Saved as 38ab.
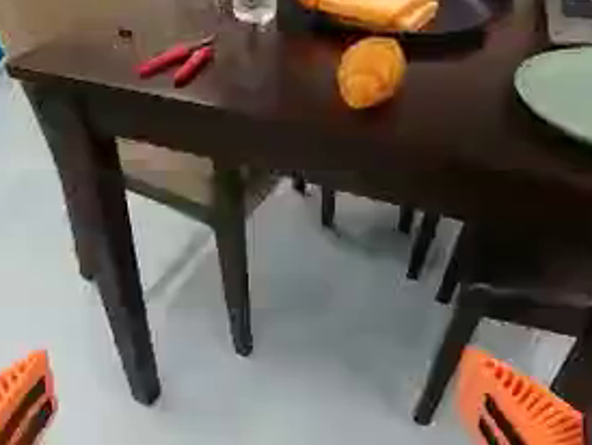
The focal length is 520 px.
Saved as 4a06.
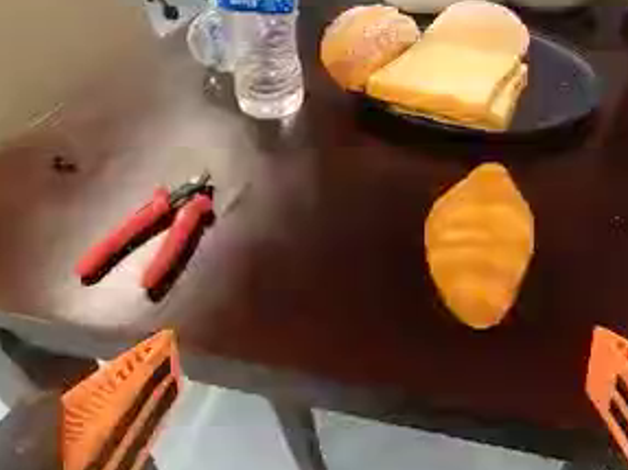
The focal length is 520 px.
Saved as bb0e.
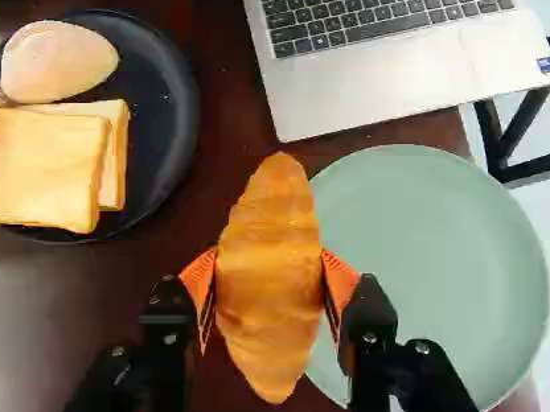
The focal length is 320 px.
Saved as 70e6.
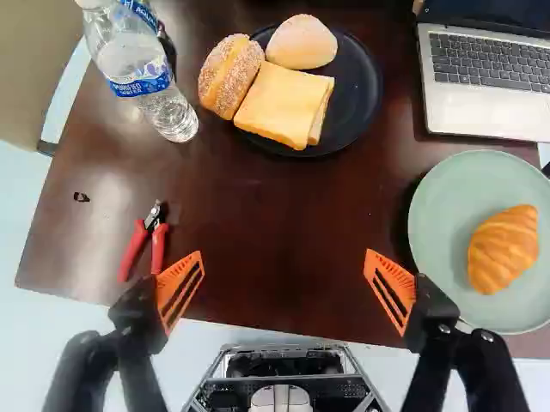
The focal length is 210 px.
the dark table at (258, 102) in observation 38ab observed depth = 20.7 inches.
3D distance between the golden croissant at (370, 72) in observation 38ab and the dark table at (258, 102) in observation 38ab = 4.4 inches.
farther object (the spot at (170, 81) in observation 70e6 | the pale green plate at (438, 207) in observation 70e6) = The pale green plate at (438, 207) in observation 70e6.
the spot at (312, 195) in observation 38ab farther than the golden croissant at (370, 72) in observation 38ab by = 42.3 inches.
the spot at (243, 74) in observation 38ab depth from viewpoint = 22.8 inches.
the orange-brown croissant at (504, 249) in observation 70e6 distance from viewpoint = 9.6 inches.
